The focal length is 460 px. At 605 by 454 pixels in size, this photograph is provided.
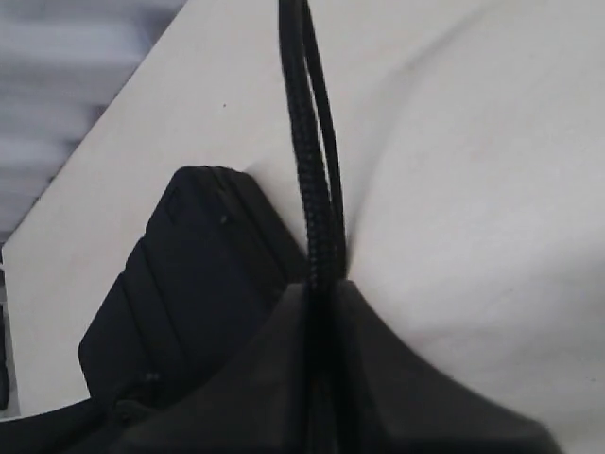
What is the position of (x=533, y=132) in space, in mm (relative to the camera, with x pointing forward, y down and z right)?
(210, -34, 103)

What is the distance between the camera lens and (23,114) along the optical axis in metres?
0.479

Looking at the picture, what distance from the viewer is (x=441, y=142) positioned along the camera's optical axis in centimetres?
23.9

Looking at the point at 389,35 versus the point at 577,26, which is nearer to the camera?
the point at 577,26

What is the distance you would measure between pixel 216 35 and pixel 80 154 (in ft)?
0.872

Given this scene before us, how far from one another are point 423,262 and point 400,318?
0.034 meters

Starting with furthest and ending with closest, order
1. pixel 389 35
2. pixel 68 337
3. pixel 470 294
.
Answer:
pixel 68 337, pixel 389 35, pixel 470 294

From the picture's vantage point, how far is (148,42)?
0.447 metres

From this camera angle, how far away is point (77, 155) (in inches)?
21.79

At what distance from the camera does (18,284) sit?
671mm

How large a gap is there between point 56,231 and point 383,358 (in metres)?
0.601

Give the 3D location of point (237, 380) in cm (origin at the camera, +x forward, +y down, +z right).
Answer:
(7.1, 2.6, -1.0)

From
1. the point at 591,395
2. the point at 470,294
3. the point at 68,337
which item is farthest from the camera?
the point at 68,337

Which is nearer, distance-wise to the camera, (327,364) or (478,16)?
(327,364)

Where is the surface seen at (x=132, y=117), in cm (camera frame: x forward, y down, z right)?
(46.5, -9.0, -16.8)

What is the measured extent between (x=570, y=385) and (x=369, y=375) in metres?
0.167

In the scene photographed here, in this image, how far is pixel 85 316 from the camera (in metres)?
0.516

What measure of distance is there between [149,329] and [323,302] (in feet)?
0.752

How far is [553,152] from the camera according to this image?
204 millimetres

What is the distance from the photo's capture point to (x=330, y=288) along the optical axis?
0.365 ft

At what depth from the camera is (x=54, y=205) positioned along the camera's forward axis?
0.594 meters

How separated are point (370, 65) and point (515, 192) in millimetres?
111

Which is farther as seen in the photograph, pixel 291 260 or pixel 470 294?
pixel 291 260
